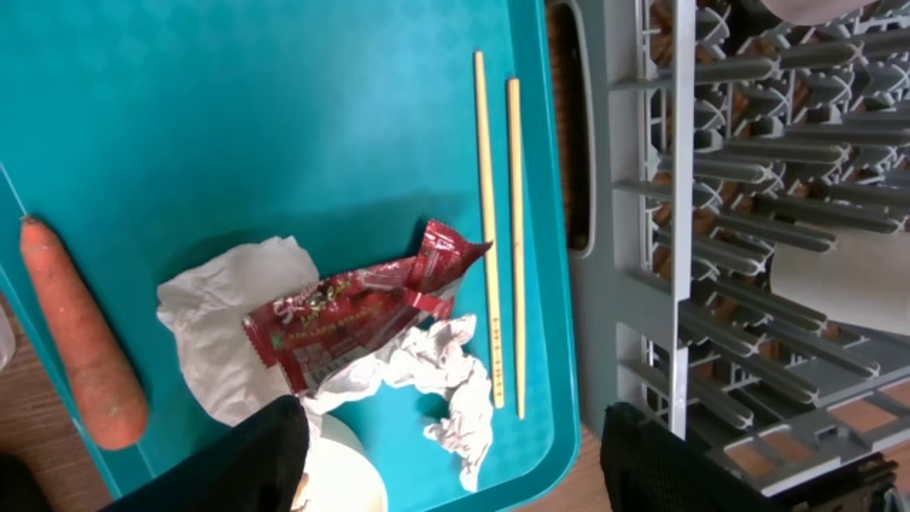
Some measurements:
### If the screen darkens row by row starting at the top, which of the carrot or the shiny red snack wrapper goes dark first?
the shiny red snack wrapper

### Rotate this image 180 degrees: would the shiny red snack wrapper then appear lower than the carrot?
yes

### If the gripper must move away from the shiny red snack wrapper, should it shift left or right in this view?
right

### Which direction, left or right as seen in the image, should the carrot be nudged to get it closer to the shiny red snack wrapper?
right

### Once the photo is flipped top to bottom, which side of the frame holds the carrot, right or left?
left

